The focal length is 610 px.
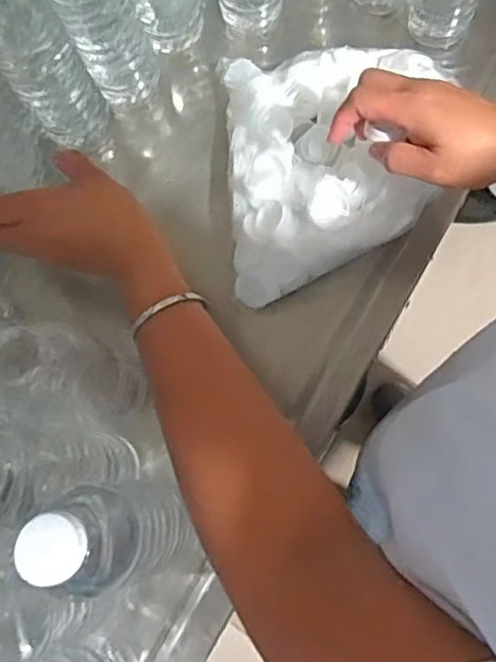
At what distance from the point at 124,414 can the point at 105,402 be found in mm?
19

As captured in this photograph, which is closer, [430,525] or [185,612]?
[430,525]

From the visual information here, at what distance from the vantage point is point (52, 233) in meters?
0.42

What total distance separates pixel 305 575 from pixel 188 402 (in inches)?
4.20

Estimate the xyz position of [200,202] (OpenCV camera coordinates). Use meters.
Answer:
(-0.044, -0.126, 0.576)

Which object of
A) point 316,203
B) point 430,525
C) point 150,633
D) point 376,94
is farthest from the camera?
point 150,633

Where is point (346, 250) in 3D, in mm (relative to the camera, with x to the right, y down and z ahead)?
(80, -68, 487)

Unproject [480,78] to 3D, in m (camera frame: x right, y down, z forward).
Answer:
(0.225, -0.245, 0.553)

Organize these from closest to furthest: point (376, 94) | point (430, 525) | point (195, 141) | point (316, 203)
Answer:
point (430, 525), point (376, 94), point (316, 203), point (195, 141)

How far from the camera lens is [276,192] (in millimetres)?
489

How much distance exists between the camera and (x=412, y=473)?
12.22 inches

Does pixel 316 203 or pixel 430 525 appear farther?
pixel 316 203

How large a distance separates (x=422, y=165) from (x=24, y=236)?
10.68 inches

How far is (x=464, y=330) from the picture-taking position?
150.6 centimetres

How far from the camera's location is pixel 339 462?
4.385 feet

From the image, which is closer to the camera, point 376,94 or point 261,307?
point 376,94

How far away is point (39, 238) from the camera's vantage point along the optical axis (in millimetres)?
420

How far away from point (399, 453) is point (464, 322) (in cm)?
126.3

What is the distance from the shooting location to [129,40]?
51.8 centimetres

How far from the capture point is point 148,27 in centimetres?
52.9

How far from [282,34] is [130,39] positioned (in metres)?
0.16

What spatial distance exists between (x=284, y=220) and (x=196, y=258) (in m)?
0.12

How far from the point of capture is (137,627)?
498 millimetres
